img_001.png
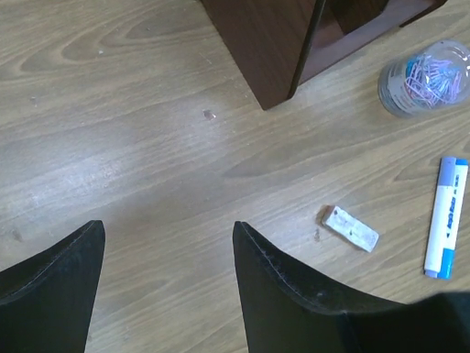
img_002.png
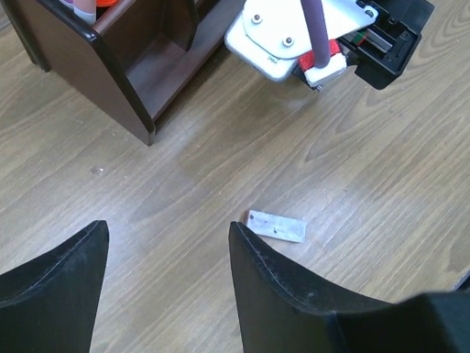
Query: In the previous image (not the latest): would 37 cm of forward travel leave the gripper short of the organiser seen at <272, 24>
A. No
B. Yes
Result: A
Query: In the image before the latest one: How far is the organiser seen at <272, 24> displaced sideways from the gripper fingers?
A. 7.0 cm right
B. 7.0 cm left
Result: A
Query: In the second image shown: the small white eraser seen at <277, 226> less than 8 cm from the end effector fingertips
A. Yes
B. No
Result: B
